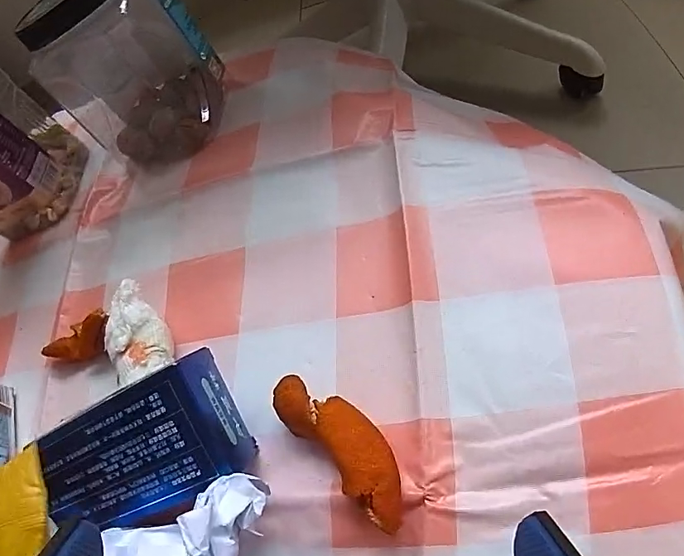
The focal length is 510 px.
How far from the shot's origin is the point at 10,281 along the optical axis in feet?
1.27

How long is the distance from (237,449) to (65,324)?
0.636 ft

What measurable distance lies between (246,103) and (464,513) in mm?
323

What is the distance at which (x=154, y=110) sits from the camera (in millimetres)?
341

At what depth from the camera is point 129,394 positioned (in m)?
0.20

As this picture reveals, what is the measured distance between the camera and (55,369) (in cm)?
30.9

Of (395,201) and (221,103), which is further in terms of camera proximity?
(221,103)

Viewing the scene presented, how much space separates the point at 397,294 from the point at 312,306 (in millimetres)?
45

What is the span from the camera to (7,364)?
0.34 m

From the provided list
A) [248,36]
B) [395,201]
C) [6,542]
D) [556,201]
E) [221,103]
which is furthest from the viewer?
[248,36]

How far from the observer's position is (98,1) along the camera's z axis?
0.868 ft

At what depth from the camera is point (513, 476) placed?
19.0 cm

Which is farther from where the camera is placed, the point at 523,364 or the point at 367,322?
the point at 367,322

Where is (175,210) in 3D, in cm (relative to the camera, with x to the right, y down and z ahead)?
(-11.3, -4.9, 33.9)

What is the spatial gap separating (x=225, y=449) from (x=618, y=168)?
1.847 feet

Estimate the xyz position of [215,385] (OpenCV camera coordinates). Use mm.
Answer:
(-57, 48, 221)

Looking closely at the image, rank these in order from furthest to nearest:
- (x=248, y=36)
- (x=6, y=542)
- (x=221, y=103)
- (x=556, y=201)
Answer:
(x=248, y=36) → (x=221, y=103) → (x=556, y=201) → (x=6, y=542)

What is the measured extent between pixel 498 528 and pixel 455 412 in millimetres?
54

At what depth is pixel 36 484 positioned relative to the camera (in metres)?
0.18

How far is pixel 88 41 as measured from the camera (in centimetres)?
27.7

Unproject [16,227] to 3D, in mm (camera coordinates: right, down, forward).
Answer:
(-293, -60, 398)

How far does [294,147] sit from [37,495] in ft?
0.83

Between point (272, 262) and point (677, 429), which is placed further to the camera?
point (272, 262)
